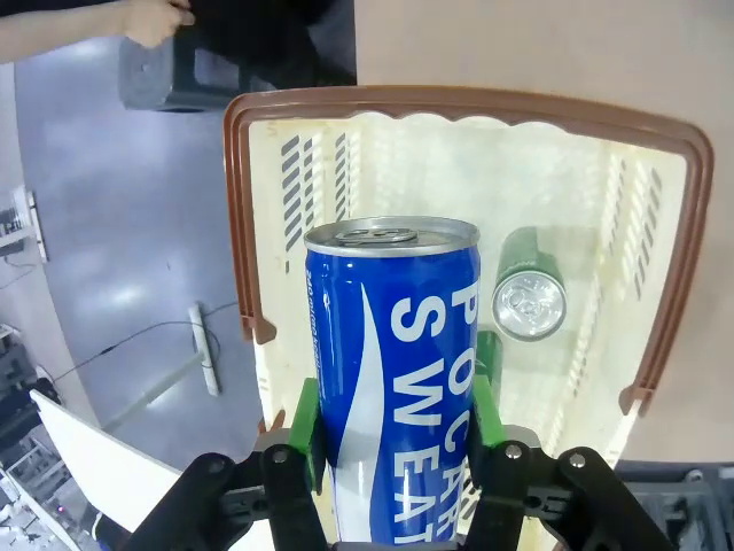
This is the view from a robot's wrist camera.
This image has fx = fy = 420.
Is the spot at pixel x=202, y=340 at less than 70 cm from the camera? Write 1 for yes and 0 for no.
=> 0
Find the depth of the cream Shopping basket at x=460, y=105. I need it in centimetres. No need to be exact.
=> 17 cm
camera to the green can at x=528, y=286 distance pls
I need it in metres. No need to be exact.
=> 0.26 m
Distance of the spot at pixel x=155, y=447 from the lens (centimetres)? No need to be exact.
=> 242 cm
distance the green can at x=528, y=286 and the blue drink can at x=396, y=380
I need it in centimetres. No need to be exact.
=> 19 cm
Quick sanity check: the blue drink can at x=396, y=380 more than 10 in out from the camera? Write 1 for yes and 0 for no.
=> 0
